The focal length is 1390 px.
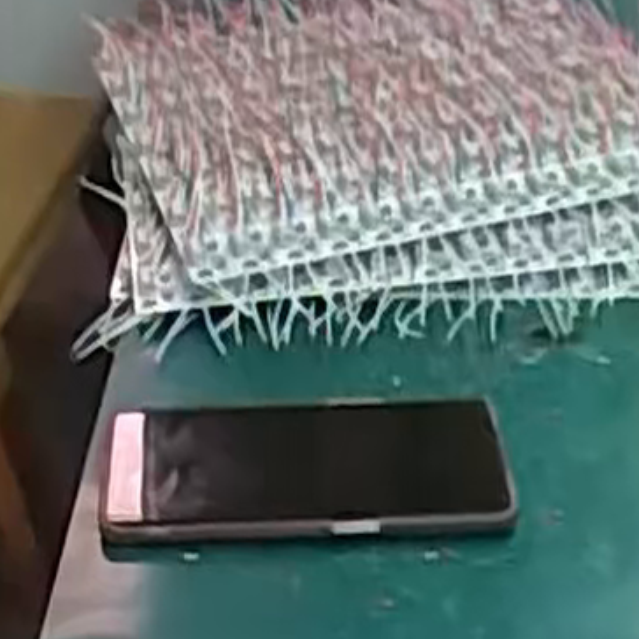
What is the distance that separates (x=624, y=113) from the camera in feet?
2.445

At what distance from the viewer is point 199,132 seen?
2.447ft

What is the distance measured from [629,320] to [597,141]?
0.118 meters

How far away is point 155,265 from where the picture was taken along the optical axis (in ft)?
2.215

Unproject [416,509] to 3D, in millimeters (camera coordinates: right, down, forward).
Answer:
(38, 75, 547)

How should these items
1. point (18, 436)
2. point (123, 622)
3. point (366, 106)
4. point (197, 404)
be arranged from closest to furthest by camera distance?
point (123, 622) → point (197, 404) → point (366, 106) → point (18, 436)

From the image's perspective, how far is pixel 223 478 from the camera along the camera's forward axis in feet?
1.845

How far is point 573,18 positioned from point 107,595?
0.468 m

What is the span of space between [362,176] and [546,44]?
16.9 centimetres

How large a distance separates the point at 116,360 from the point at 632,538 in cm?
24.1

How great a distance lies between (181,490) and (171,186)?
0.201 m

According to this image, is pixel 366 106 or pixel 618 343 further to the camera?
pixel 366 106

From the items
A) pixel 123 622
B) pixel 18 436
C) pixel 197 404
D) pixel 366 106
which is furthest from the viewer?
pixel 18 436

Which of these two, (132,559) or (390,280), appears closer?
(132,559)

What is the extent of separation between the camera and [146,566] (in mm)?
536

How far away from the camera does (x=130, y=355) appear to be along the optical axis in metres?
0.643

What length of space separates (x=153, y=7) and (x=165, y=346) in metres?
0.324

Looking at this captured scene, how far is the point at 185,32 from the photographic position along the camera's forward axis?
85.3cm

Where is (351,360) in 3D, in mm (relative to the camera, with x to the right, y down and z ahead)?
(15, 19, 633)

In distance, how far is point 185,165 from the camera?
72.8cm

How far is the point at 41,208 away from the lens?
114.9 centimetres

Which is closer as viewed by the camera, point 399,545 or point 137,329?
point 399,545

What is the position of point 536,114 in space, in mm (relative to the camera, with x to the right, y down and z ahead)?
(114, -107, 738)
